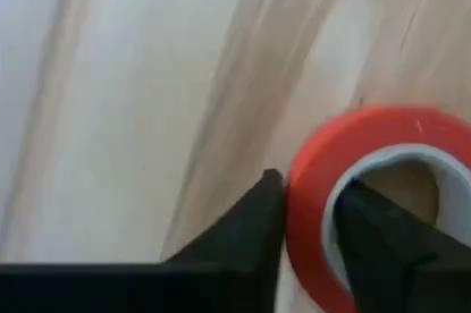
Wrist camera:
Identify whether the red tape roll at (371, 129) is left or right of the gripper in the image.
Right

